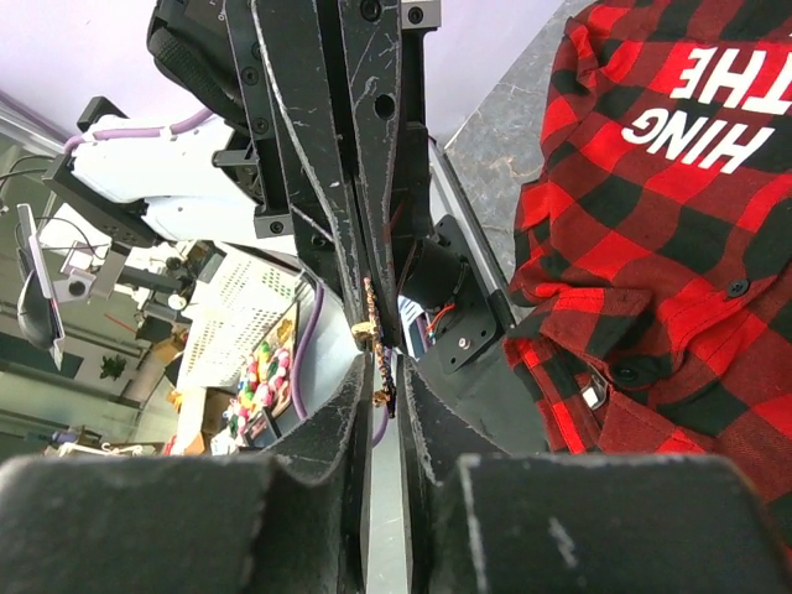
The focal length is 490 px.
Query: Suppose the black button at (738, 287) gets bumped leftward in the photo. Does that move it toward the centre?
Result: yes
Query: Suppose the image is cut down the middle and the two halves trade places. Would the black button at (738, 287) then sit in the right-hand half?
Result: no
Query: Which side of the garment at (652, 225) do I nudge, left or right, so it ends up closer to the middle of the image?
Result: right
